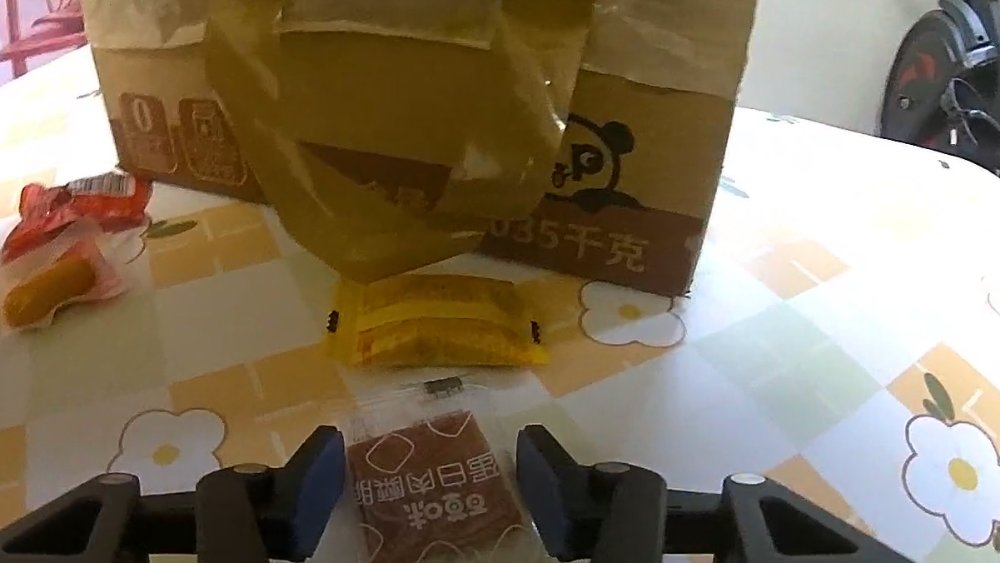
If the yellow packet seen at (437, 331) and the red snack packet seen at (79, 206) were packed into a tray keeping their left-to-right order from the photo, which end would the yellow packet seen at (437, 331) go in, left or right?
Right
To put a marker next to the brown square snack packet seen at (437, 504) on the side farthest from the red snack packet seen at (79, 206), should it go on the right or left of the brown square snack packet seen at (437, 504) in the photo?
Right
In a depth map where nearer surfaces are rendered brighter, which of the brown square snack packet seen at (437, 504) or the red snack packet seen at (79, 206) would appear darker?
The red snack packet
